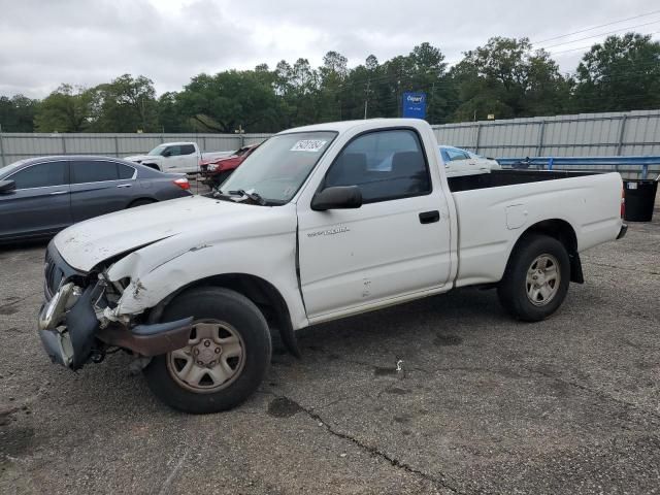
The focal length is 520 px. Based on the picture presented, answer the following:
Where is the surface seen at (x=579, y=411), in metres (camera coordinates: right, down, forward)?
(1.54, 1.02, 3.21)

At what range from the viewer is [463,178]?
18.5 feet

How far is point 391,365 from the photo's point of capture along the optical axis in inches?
155

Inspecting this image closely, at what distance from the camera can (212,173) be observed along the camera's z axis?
18.5 metres

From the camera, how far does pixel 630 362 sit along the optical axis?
392 cm

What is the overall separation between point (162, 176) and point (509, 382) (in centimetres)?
762

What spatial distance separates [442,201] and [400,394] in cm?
155

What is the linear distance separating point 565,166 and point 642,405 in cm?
1616

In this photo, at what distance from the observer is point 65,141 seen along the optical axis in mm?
27359

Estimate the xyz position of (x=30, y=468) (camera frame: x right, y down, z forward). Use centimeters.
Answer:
(-157, 116, 272)

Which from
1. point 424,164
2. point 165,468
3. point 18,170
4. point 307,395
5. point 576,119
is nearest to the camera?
point 165,468

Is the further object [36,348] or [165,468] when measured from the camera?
[36,348]

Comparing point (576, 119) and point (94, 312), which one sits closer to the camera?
point (94, 312)

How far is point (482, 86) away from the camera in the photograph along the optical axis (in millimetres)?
66688

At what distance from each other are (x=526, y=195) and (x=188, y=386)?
3.26 metres

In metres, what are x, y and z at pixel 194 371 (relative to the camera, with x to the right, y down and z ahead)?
(-0.82, 0.76, 3.15)

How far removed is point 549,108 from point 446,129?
4574 centimetres

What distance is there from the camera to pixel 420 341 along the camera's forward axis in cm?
441

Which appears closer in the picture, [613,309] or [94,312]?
[94,312]

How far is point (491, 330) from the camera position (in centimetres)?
466

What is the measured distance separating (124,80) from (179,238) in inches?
3382

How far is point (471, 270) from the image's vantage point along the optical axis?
14.2ft

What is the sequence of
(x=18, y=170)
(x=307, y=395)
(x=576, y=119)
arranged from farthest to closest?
(x=576, y=119) → (x=18, y=170) → (x=307, y=395)
